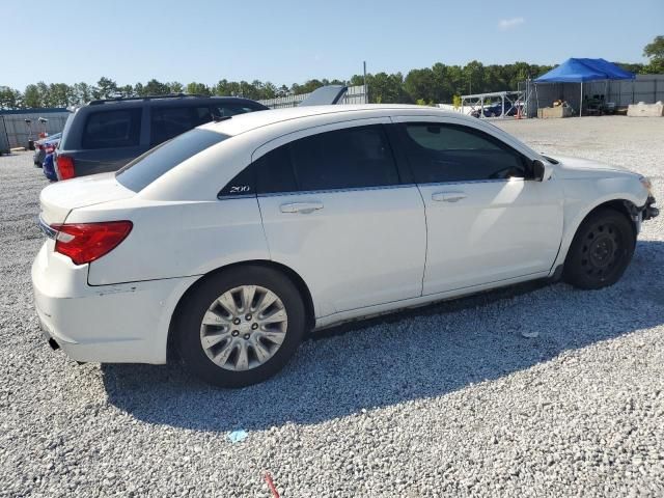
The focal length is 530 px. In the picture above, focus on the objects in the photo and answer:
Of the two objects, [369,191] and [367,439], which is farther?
[369,191]

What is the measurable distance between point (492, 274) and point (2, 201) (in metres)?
11.2

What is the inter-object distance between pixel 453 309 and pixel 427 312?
224 millimetres

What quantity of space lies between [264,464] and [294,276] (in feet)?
3.76

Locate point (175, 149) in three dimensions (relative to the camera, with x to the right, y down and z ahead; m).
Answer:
(-1.07, -0.68, 3.63)

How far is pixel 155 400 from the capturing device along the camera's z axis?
126 inches

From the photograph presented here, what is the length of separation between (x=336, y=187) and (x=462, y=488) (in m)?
1.87

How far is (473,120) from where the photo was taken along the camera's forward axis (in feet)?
13.1

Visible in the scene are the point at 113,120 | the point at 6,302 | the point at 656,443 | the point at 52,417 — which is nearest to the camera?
the point at 656,443

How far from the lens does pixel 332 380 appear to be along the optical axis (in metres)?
3.35

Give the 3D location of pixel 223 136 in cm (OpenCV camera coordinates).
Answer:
(-70, -73, 345)

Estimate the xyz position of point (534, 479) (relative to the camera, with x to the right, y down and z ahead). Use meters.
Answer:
(0.91, 1.04, 2.40)

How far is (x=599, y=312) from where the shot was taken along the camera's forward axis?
4.11 metres

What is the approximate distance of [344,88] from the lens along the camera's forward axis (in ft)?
40.7

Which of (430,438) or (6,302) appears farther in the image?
(6,302)

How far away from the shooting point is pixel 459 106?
5112cm

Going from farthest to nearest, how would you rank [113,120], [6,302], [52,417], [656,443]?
[113,120] → [6,302] → [52,417] → [656,443]

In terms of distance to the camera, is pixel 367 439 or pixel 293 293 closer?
pixel 367 439

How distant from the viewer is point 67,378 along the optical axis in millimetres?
3521

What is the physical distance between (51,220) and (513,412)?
285cm

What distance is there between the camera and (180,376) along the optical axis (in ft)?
11.5

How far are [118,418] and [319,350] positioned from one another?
1368mm

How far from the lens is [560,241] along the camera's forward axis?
418cm
